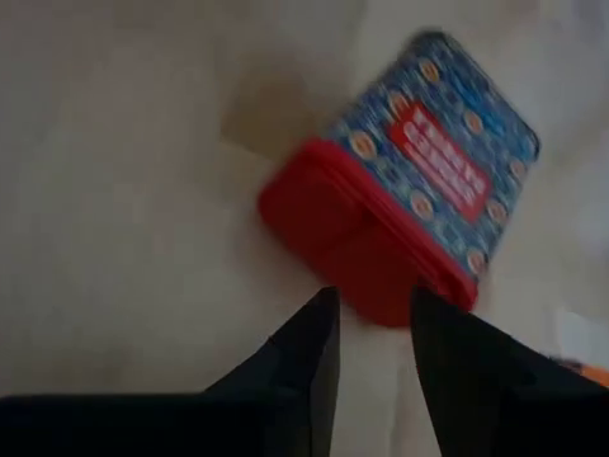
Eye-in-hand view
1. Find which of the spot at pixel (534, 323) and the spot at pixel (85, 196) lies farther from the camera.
The spot at pixel (534, 323)
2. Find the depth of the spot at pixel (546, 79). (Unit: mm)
254 millimetres
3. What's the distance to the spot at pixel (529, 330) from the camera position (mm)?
175 millimetres
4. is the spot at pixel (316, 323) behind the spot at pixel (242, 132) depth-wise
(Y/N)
N
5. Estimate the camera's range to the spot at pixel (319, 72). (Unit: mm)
174 millimetres
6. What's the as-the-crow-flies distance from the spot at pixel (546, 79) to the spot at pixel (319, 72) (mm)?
174 millimetres
